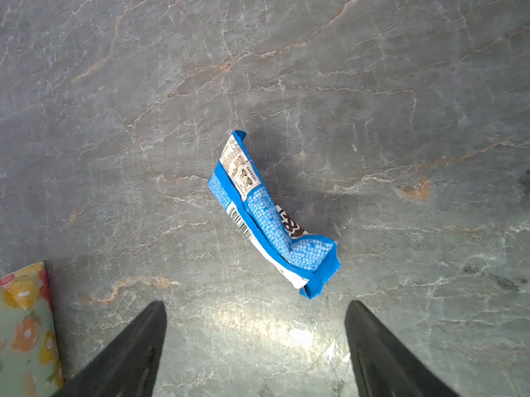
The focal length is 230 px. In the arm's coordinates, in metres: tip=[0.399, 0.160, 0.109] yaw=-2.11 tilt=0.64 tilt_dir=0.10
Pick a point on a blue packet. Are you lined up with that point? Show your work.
Blue packet: pixel (300, 253)
Spot straight below the gripper: (293, 269)
Gap right in the image ~ 0.006 m
Gap up in the image ~ 0.012 m
Image right, in the arm's axes = (cos(yaw), sin(yaw)) = (cos(-2.11), sin(-2.11)) = (-0.513, -0.858)
Image up, in the arm's axes = (-sin(yaw), cos(yaw)) = (0.858, -0.513)
Move = gap right * image right + gap up * image up = 0.006 * (-0.513, -0.858) + 0.012 * (0.858, -0.513) = (0.007, -0.011) m
Goal = tip + move = (0.399, 0.160) + (0.007, -0.011) = (0.406, 0.149) m
Distance to move = sqrt(0.007**2 + (-0.011)**2) = 0.013 m
Lined up (within 0.02 m)? 0.013 < 0.02, so yes
